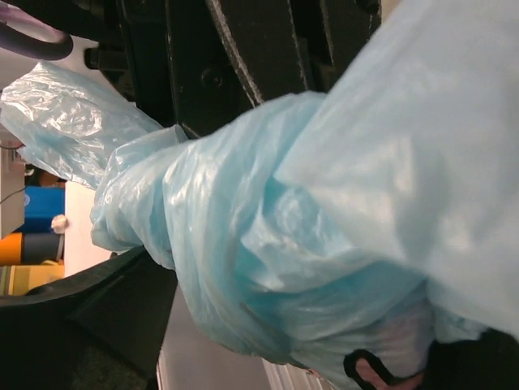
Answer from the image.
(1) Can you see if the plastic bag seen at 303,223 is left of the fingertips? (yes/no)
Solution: No.
